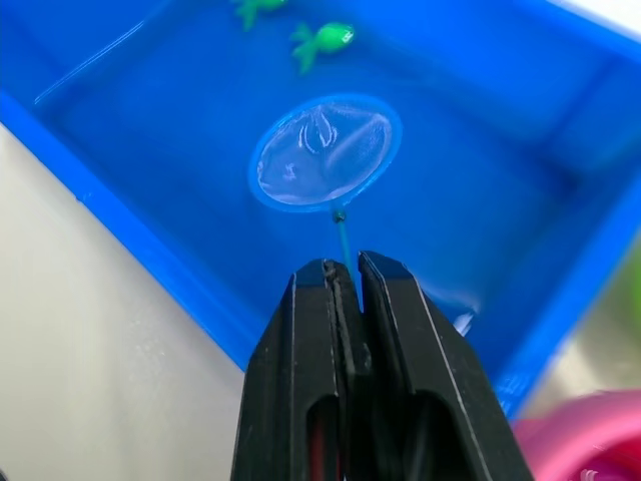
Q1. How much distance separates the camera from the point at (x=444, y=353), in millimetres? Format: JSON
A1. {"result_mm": 61}

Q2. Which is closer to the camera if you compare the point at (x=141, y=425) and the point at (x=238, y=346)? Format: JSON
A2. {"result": "point at (x=238, y=346)"}

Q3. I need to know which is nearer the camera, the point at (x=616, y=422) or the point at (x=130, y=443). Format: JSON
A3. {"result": "point at (x=616, y=422)"}

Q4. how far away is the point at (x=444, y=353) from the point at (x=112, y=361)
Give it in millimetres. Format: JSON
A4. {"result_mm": 195}

